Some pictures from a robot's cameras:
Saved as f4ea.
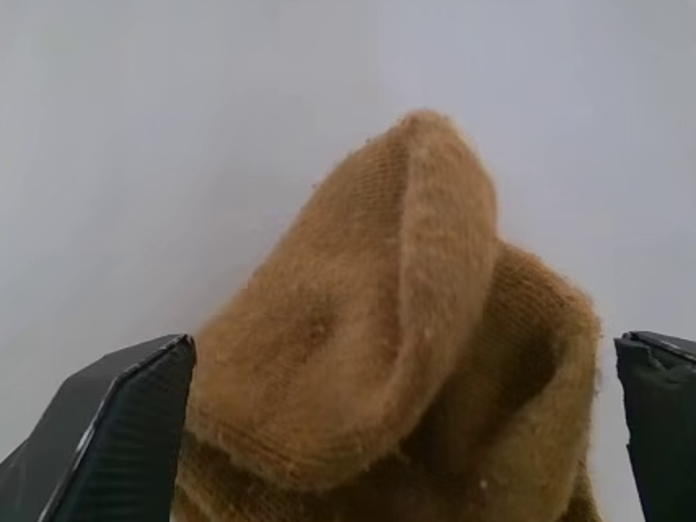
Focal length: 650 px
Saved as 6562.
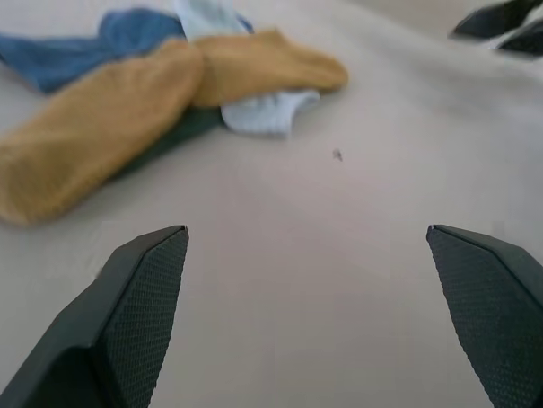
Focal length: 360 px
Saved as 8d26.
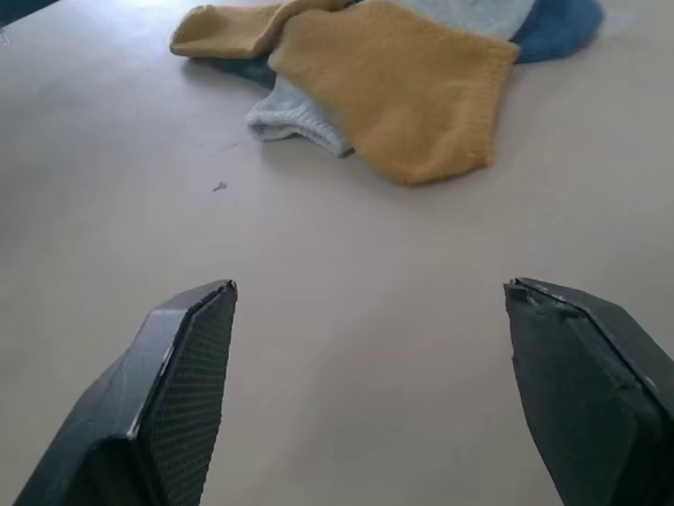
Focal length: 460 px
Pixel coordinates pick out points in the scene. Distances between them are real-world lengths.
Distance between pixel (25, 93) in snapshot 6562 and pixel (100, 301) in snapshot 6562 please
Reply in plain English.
My estimate is 27.1 centimetres.
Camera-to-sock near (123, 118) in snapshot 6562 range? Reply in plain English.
22.7 centimetres, roughly.
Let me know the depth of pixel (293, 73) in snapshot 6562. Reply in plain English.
Roughly 29.4 centimetres.
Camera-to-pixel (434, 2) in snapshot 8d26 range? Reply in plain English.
The depth is 25.9 centimetres.
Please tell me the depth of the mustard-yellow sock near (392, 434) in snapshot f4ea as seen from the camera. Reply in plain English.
Approximately 9.2 centimetres.
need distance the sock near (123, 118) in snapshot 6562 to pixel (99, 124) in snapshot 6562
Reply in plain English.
Best guess: 1.5 centimetres.
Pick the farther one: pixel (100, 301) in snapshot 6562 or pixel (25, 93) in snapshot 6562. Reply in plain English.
Pixel (25, 93) in snapshot 6562 is the farther one.
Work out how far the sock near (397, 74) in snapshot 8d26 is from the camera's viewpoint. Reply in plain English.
23.6 centimetres.
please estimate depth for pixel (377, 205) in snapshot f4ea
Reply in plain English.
I'd estimate 12.2 centimetres.
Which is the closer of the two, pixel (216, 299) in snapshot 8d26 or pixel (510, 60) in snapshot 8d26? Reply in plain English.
Pixel (216, 299) in snapshot 8d26 is nearer the lens.
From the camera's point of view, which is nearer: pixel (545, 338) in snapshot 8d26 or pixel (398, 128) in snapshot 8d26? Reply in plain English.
Pretty sure it's pixel (545, 338) in snapshot 8d26.
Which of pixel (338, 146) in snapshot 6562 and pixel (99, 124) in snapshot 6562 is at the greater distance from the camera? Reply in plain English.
Pixel (338, 146) in snapshot 6562 is more distant.
